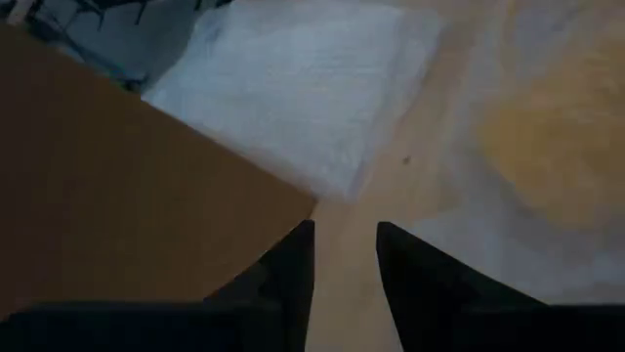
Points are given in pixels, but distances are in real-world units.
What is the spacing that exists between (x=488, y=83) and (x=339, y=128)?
12.2 centimetres

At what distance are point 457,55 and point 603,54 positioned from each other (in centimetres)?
9.0

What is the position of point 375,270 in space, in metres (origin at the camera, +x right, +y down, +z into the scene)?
(0.044, 0.067, 0.232)

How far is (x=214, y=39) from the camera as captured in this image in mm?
416

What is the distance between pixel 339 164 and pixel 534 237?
5.86 inches

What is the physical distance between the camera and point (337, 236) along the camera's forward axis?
0.255 metres

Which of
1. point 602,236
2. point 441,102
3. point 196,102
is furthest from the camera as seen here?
point 196,102

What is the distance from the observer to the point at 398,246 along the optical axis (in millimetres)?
84

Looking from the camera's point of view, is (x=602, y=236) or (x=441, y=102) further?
(x=441, y=102)

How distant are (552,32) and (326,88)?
0.179 m

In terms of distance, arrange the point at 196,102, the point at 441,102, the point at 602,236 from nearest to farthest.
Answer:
the point at 602,236
the point at 441,102
the point at 196,102

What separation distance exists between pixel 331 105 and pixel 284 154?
65 millimetres

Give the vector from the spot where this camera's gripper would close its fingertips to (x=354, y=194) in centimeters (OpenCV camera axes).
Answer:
(2.3, -0.7, 15.1)

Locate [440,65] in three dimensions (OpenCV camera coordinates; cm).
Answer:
(10.2, -9.3, 25.6)

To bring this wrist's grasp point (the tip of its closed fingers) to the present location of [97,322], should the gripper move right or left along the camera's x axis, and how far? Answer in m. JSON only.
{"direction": "left", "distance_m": 0.034}

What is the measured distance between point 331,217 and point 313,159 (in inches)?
2.26

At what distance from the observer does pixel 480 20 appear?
0.252m

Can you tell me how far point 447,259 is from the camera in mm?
75

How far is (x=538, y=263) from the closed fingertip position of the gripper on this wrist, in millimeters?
150

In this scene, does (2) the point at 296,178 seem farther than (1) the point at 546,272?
Yes

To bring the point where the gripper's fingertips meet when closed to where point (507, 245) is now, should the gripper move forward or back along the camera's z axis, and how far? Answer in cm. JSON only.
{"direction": "forward", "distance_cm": 8.9}

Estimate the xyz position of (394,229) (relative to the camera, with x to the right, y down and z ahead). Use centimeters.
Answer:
(2.4, 1.5, 9.6)

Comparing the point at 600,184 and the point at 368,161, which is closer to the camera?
the point at 600,184

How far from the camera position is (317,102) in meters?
0.305

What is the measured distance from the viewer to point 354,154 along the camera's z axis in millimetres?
271

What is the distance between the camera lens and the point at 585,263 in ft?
0.584

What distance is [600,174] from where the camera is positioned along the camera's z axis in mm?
188
